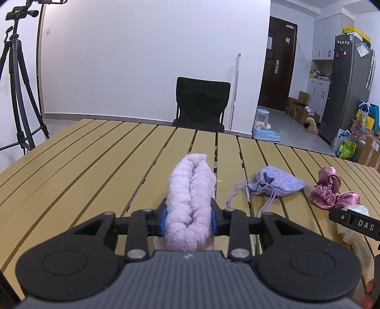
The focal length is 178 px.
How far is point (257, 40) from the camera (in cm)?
125.2
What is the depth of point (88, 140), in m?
0.409
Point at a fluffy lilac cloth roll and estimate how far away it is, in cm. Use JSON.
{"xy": [190, 195], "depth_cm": 13.1}
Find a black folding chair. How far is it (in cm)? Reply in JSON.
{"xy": [202, 104], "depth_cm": 116.7}
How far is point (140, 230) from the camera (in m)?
0.078
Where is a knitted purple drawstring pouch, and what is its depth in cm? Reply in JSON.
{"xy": [278, 184], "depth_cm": 26.0}
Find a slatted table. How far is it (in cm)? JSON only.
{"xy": [95, 166], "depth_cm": 31.1}
